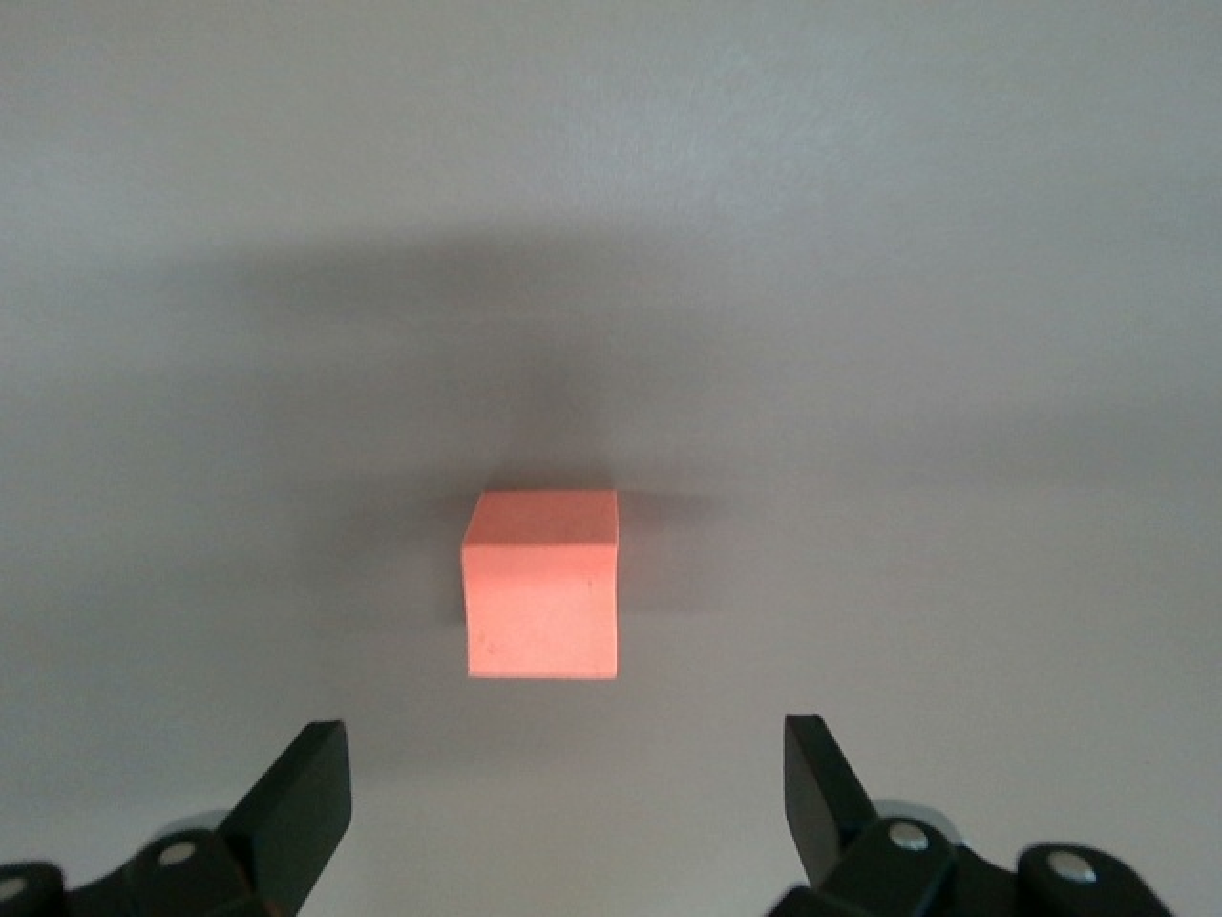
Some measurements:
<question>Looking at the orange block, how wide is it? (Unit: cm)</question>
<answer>5.8</answer>
